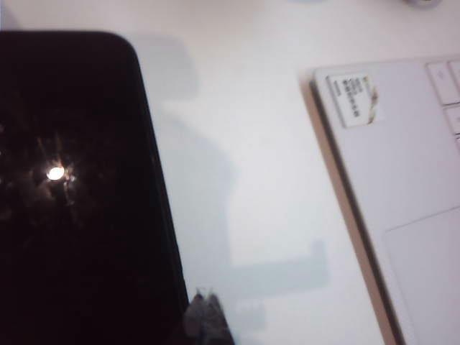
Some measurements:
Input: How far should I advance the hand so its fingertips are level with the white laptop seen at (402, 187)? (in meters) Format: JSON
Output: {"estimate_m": 0.085}
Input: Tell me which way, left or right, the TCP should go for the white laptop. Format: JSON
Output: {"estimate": "right"}
